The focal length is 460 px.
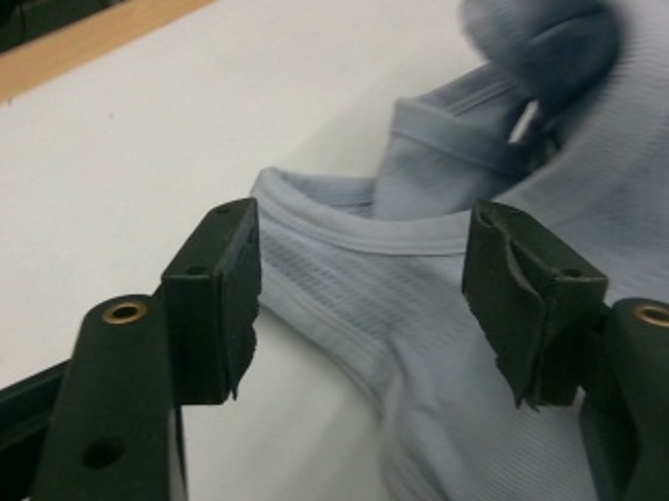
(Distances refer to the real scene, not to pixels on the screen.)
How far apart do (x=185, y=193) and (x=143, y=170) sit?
31 mm

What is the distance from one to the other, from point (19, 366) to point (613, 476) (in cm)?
19.0

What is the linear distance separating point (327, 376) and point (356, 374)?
0.037 ft

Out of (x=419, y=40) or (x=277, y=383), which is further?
(x=419, y=40)

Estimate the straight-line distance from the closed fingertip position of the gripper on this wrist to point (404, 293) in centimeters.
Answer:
5.4

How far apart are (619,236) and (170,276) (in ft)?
0.448

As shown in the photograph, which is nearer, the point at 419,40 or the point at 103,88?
the point at 103,88

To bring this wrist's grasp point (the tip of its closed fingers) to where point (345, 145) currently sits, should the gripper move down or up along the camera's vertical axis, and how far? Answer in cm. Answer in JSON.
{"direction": "up", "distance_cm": 5.4}

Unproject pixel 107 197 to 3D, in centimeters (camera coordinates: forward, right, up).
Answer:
(22.4, -11.3, 2.6)

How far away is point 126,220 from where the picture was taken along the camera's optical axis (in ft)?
0.705

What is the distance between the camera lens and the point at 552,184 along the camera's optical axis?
0.471ft

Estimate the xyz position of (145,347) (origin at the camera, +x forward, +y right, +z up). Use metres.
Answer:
(0.067, -0.028, -0.014)

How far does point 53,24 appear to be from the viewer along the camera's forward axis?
1630mm

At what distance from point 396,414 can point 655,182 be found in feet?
0.354

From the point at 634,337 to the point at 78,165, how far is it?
254 millimetres

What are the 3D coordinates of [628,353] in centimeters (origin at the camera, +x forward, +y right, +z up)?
(6.6, 4.3, -1.5)

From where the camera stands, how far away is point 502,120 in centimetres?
18.3

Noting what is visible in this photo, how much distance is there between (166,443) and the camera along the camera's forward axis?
51 mm

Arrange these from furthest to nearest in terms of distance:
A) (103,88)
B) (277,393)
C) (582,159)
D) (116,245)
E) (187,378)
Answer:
(103,88), (116,245), (277,393), (582,159), (187,378)

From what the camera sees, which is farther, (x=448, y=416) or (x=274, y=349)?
(x=274, y=349)

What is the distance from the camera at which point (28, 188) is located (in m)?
0.227

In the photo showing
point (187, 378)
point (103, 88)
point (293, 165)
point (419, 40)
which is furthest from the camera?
point (419, 40)

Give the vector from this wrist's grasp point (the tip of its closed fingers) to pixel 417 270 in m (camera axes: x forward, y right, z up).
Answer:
(0.045, 0.023, -0.011)

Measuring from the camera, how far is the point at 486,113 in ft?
0.602

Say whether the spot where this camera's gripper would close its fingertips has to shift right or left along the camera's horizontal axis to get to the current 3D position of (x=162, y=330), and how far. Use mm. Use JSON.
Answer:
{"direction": "left", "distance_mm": 31}

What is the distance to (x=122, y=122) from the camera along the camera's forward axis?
26.1 cm

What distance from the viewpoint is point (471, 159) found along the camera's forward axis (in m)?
0.188
